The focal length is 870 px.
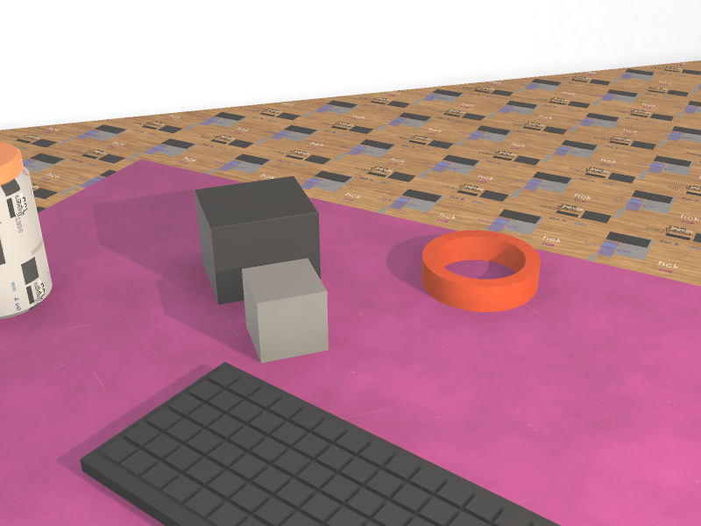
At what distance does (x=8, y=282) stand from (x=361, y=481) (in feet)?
1.147

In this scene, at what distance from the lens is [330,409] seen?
61.1 cm

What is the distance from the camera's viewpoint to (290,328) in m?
0.653

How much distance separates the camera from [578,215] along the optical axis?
2848 mm

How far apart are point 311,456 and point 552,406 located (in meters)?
0.180

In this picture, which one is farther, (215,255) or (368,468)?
(215,255)

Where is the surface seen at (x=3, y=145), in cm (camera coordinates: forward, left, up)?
(70.2, 27.9, 9.4)

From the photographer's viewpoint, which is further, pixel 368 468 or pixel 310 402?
pixel 310 402

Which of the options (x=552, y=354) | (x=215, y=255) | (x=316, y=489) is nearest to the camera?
(x=316, y=489)

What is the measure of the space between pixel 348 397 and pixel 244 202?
206mm

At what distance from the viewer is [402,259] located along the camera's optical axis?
79.7 cm

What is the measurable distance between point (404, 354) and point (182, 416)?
0.178m

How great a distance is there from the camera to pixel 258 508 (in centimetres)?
51.1

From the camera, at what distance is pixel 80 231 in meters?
0.852

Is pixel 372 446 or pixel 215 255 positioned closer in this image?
pixel 372 446

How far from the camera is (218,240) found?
2.310 feet

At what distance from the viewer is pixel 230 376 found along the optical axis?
2.026 ft

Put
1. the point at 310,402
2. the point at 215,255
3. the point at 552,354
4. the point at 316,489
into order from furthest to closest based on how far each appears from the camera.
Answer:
the point at 215,255
the point at 552,354
the point at 310,402
the point at 316,489

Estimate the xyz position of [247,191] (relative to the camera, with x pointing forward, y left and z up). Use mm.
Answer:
(757, 89, 62)

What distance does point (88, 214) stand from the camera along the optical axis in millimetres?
886

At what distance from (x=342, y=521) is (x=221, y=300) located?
28.0cm

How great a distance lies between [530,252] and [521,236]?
2005 millimetres

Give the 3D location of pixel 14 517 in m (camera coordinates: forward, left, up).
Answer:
(0.525, 0.202, -0.153)
